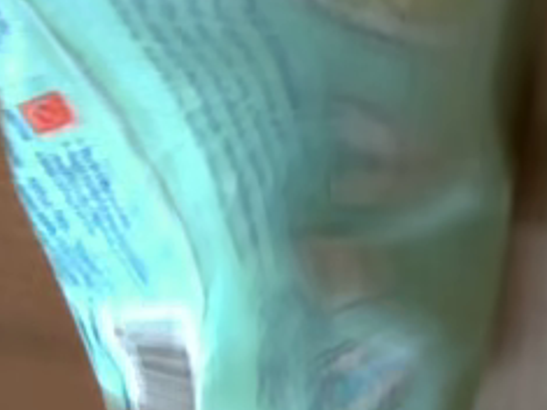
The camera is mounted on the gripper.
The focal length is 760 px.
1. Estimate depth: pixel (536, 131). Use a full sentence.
The range from the camera to pixel (536, 131) is 10.5cm.
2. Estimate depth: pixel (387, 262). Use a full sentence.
The range from the camera to pixel (387, 262) is 10.7cm.
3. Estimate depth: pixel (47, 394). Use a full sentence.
The range from the camera to pixel (47, 394) is 18.7cm.
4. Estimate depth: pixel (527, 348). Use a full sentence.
The range from the camera to pixel (527, 348) is 12.2cm.
